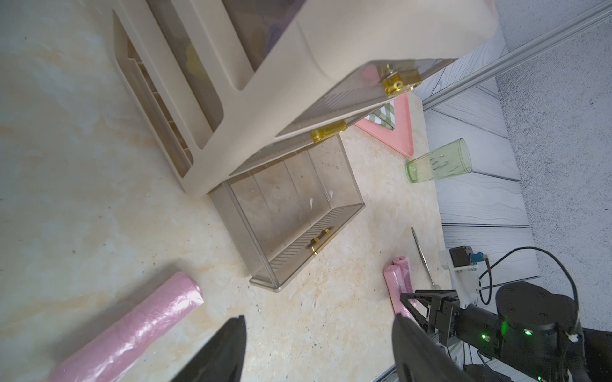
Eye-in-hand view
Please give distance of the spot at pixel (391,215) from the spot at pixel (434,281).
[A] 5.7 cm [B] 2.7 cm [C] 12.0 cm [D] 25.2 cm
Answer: [D]
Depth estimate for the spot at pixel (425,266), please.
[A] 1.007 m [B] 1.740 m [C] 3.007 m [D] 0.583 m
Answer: [D]
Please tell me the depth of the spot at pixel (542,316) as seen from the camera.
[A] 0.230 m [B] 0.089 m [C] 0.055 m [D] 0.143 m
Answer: [A]
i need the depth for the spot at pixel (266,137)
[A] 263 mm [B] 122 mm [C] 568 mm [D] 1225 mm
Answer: [B]
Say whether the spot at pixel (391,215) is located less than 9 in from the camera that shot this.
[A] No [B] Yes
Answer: [A]
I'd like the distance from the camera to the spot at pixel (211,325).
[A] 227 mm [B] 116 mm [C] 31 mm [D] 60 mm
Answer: [A]
